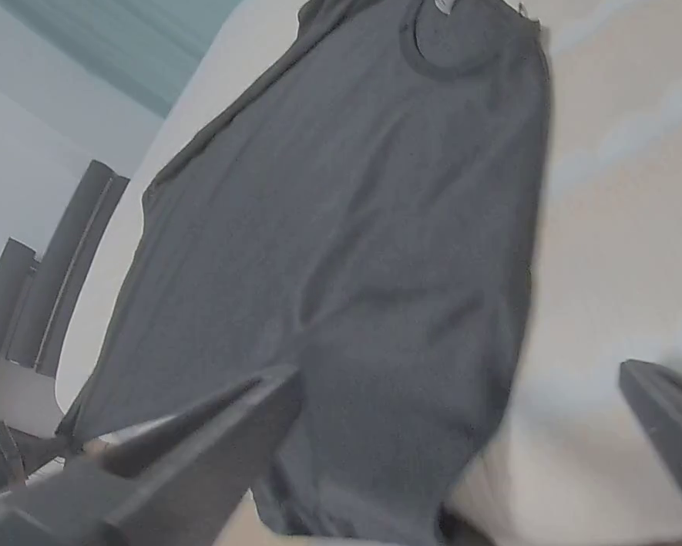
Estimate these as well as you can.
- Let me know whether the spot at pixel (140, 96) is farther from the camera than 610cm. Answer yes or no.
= no
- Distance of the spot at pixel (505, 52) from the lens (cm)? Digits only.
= 17.6
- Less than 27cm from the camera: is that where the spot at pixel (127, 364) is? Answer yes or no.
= no
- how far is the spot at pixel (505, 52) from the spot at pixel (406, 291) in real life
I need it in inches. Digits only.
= 5.4
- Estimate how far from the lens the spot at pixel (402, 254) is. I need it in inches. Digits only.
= 7.1
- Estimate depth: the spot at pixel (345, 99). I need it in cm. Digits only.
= 28.7
